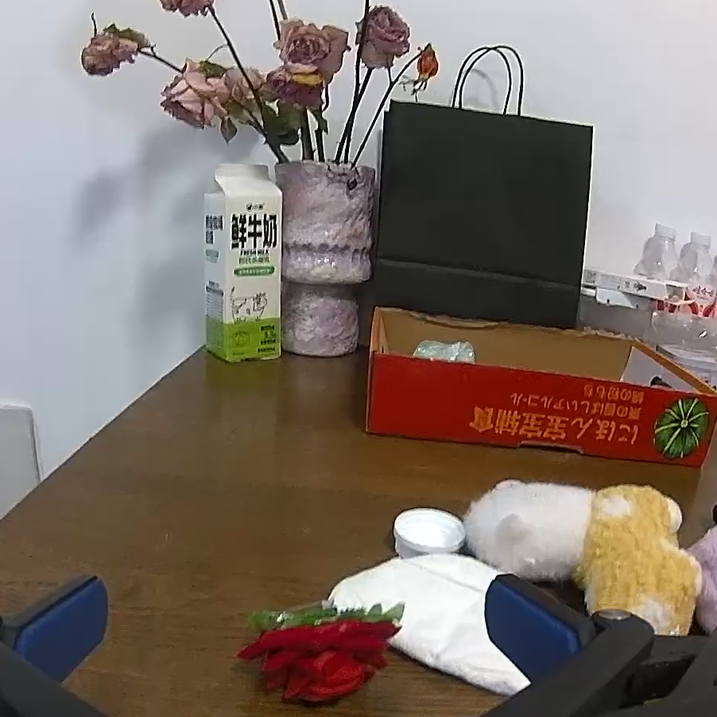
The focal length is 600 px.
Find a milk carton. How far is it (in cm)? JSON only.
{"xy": [244, 207], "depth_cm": 64.0}
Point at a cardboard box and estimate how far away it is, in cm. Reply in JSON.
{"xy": [593, 393], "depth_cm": 45.3}
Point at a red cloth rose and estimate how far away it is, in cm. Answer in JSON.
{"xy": [310, 662], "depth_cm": 20.6}
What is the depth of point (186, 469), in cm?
42.9
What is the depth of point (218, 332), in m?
0.699
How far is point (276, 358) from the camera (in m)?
0.725
